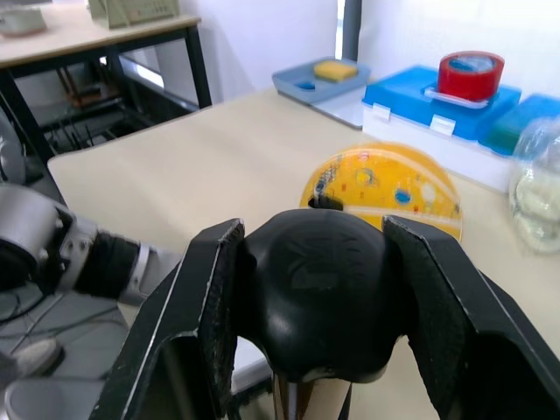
**From where this photo was taken, how far away is the point at [462, 166]? Roughly is fine. Use a full sentence.**
From the viewpoint of this photo, the point at [462, 166] is 546 millimeters away.

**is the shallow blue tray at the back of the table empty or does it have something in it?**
It has a yellow block in it.

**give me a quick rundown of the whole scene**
Two black gripper jaws are in the foreground with a rounded black object between them, over a pale tabletop. On the table are a yellow round item with coloured spots, a shallow blue tray, blue-lidded boxes with a red roll on top, and a clear container at the right edge. Part of a white and black robot arm shows on the left, with another table behind it.

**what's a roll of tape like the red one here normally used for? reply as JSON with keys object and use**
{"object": "roll of tape", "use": "sticking, sealing or marking things"}

**how far away is the black handle knob at [313, 294] from the camera in this shot
Roughly is fine. Use a full sentence.**
The z-distance from the camera to the black handle knob at [313, 294] is 73 millimeters.

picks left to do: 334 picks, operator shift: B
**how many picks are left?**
There are 334 picks left to do.

**depth of the point at [339, 69]
Roughly is fine. Use a full sentence.**
The point at [339, 69] appears at a camera distance of 861 millimeters.

